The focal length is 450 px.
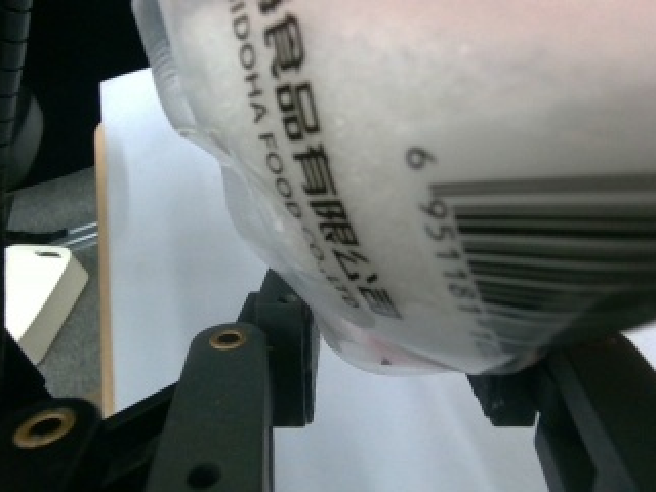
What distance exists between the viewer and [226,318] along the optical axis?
0.20 m

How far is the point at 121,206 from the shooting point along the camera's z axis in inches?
10.35

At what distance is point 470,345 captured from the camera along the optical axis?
0.186 ft

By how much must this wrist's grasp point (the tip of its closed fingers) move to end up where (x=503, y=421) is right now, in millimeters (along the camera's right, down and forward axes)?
(17, 25, -33)

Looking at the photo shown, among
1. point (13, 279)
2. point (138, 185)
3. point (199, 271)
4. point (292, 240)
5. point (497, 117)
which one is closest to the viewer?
point (497, 117)

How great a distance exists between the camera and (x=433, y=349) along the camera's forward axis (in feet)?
0.20

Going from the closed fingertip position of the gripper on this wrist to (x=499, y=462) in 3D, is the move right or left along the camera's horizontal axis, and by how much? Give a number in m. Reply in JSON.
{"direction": "right", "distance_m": 0.044}

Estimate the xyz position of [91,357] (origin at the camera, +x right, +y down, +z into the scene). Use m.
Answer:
(-0.532, 0.252, 1.026)

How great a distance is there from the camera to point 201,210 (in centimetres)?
24.9

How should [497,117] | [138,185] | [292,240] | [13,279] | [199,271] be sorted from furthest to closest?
[13,279] → [138,185] → [199,271] → [292,240] → [497,117]

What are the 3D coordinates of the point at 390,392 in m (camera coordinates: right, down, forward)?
(0.024, 0.056, 0.170)

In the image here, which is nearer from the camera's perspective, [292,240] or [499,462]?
[292,240]

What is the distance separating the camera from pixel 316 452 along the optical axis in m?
0.16

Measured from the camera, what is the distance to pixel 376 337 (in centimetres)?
6.6

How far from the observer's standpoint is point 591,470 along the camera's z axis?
2.39 inches

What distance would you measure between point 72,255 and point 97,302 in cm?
13.1

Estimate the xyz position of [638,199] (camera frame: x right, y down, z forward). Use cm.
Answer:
(2.6, -0.4, 3.6)

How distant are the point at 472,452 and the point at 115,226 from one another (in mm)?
213

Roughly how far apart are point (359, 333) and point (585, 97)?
0.04 m

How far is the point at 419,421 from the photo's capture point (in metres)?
0.16

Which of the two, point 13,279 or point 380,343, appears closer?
point 380,343

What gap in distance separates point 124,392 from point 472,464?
14.2 centimetres

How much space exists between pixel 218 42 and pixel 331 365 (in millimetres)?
149

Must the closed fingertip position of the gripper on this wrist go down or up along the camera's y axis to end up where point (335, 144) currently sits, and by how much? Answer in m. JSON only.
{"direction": "up", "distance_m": 0.017}

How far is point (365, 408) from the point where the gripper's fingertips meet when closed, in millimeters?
79
